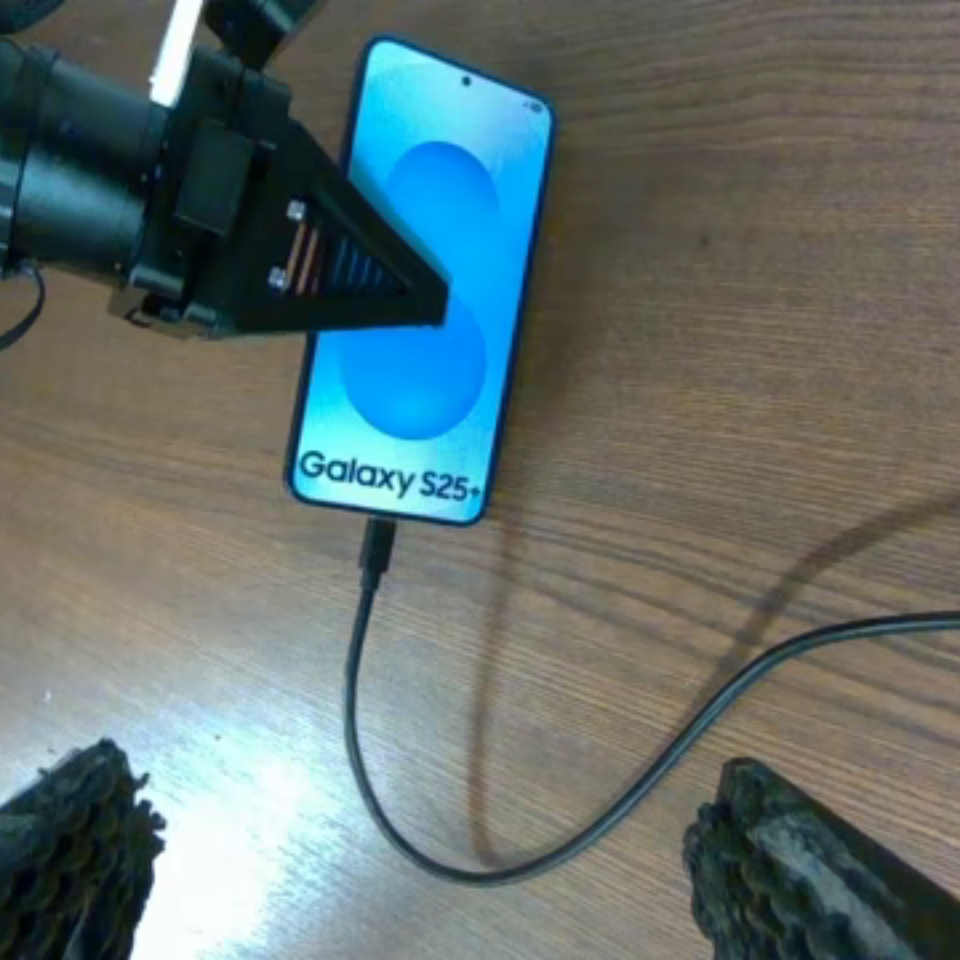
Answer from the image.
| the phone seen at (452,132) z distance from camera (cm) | 30 |
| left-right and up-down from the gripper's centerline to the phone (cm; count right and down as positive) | [+1, -6] |
